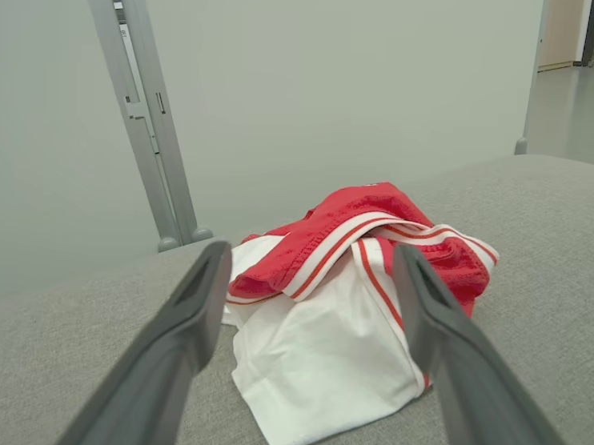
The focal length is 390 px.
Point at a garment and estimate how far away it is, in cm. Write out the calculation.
Pixel: (326, 374)
Endpoints: (235, 369), (482, 241)
Size in pixels = sqrt((482 - 235)^2 + (369 - 241)^2) = 278 px
True size ≈ 18.1 cm
Distance = focal length * true size / size in pixels = 390 * 18.1 / 278 = 25.4 cm
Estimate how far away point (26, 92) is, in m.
0.577
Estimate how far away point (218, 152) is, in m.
0.748
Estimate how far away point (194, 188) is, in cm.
75.3
